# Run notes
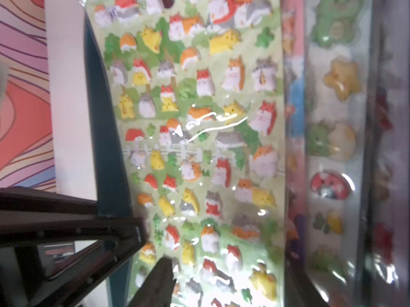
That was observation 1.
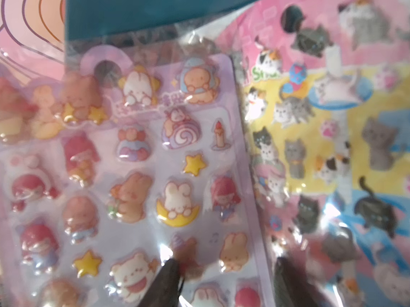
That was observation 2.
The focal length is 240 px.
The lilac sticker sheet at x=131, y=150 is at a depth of 0.10 metres.
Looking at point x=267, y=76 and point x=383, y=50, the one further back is point x=267, y=76.
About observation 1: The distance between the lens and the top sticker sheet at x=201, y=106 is 0.11 metres.
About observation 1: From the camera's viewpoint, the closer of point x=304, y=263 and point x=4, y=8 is point x=304, y=263.
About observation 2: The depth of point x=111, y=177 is 0.11 metres.
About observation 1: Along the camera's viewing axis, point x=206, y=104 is 0.11 metres out.
